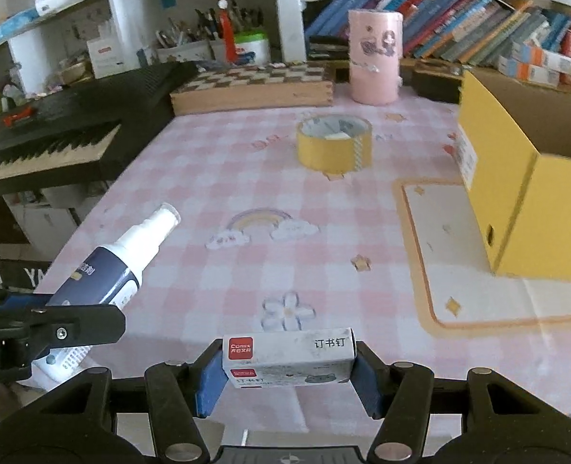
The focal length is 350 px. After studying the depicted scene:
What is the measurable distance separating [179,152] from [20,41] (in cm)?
82.6

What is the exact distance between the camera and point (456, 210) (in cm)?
33.9

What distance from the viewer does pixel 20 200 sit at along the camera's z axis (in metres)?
1.120

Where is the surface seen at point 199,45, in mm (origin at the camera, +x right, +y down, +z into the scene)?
(-218, -481, 807)

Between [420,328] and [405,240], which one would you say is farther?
[405,240]

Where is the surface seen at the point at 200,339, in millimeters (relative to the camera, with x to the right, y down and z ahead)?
(-63, 79, 252)

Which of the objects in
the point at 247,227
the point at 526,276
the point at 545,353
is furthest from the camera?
the point at 247,227

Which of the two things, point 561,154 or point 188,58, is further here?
point 188,58

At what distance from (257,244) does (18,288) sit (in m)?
1.140

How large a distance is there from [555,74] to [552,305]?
2.210 ft

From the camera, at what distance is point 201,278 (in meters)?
0.300

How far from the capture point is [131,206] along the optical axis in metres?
0.403

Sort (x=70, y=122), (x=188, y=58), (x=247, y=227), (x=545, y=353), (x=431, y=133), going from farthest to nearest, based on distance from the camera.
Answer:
(x=188, y=58) > (x=70, y=122) > (x=431, y=133) > (x=247, y=227) > (x=545, y=353)

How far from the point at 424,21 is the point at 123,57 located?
2.347 feet

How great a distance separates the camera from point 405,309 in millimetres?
254

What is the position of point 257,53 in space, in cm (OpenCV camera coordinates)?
(-6.2, -40.0, 73.0)

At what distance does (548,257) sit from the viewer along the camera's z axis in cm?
24.0

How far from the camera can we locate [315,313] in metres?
0.262

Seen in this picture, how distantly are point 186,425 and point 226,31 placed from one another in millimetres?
759

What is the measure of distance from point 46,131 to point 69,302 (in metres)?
0.695

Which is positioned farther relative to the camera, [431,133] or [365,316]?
[431,133]

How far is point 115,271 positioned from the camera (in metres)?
0.166

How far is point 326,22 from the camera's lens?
26.74 inches
